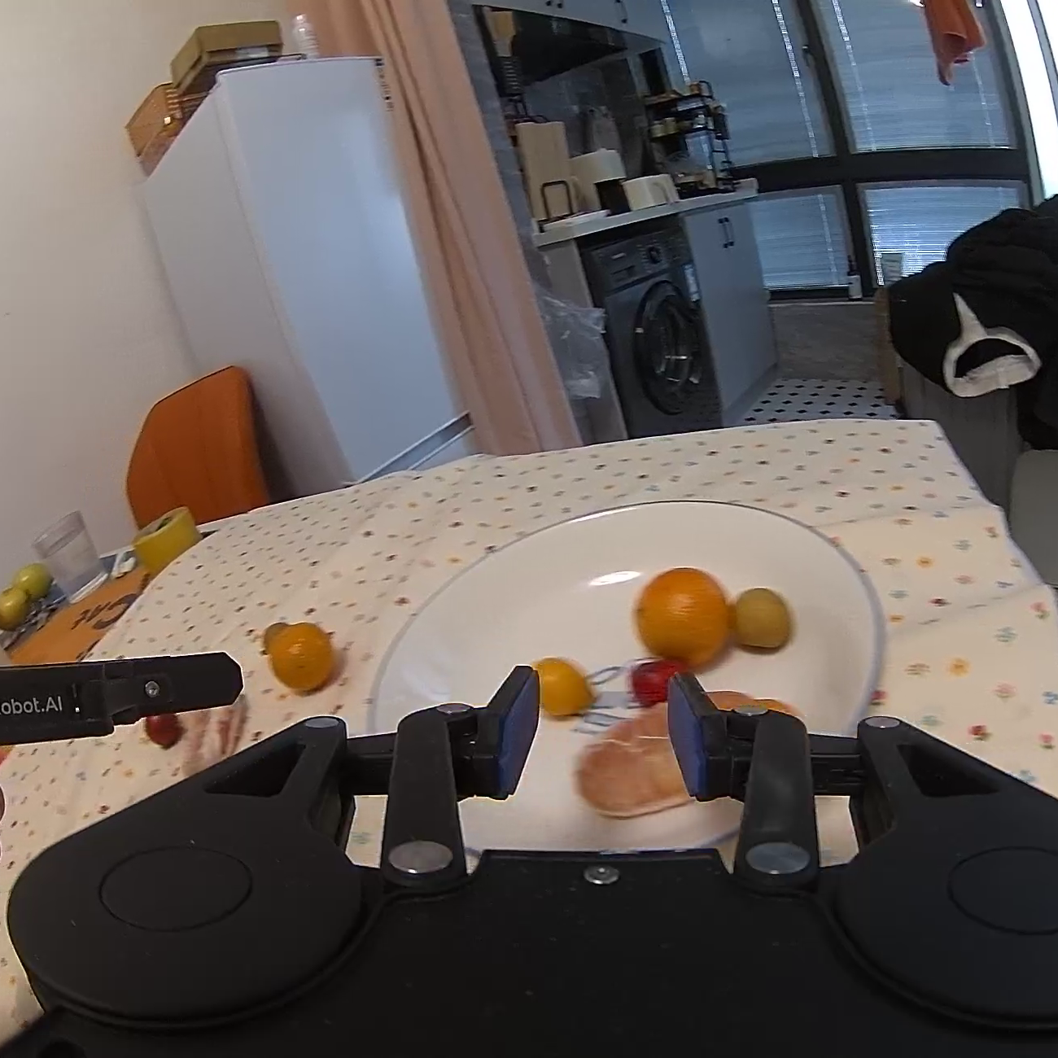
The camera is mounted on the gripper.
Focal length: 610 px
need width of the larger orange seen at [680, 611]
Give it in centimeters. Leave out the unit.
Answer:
3.9
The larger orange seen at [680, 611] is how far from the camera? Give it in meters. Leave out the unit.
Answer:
0.240
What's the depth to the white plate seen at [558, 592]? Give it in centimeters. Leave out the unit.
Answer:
31.0
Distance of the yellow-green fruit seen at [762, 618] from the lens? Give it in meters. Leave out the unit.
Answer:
0.244
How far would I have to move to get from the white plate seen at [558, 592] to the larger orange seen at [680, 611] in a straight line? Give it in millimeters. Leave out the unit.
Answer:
88
